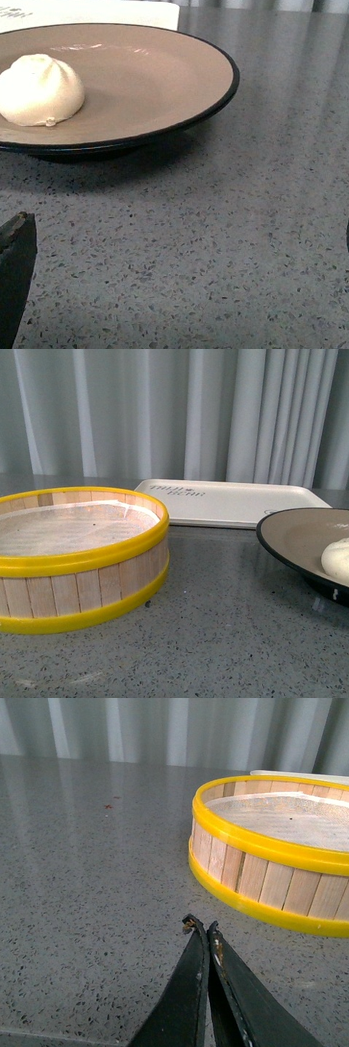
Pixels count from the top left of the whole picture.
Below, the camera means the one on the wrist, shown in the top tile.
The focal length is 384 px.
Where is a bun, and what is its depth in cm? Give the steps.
Pixel: (38, 90)
Edge pixels: (39, 54), (39, 125)
Size in pixels = 125 - 54 = 71 px
Real size: about 4.6 cm
Distance from the camera = focal length * real size / size in pixels = 384 * 4.6 / 71 = 24.9 cm
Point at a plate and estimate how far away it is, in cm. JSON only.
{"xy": [161, 76], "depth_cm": 30.7}
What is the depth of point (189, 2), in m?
0.689
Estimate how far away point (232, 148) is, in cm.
27.0
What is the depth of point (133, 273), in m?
0.175
